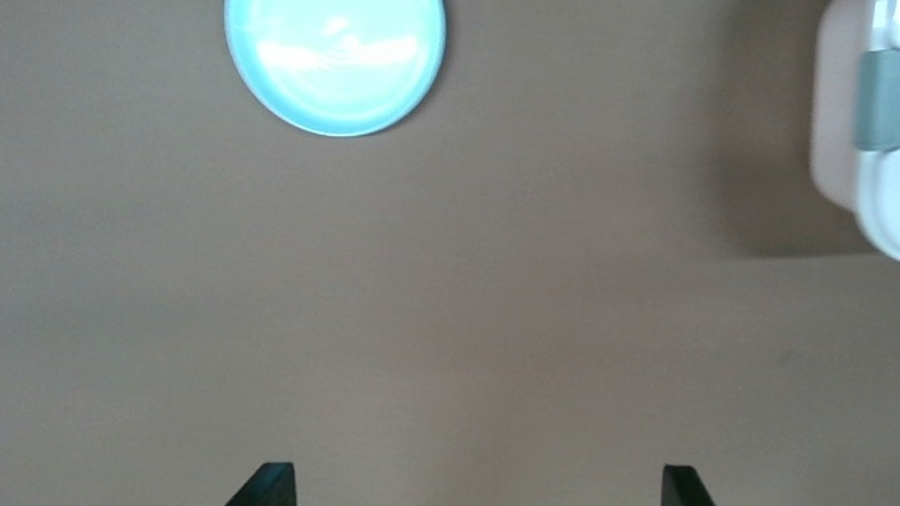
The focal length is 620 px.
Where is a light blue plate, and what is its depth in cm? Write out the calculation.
Position in the image: (332, 2)
Opposite edges: (226, 21), (444, 21)
Apparent size = 444 - 226 = 218 px
Physical size ≈ 18.6 cm
Distance = focal length · physical size / apparent size = 620 · 18.6 / 218 = 52.9 cm
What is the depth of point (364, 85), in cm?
55.0
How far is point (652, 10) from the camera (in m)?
0.539
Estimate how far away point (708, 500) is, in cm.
13.1
